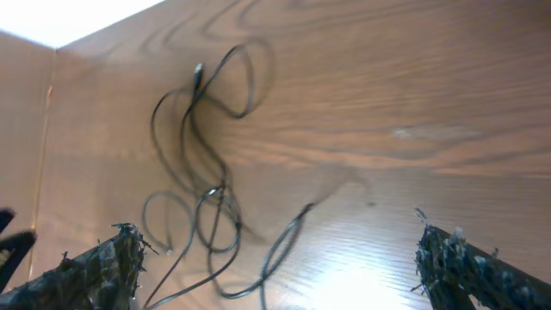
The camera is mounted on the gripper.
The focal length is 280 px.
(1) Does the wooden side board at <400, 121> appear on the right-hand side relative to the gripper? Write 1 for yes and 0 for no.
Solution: 1
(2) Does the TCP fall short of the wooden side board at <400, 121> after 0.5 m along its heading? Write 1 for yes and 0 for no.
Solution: 0
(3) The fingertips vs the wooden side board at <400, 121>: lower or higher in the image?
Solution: lower
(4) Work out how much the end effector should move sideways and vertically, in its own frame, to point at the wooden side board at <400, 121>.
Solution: right 0.149 m, then down 0.031 m
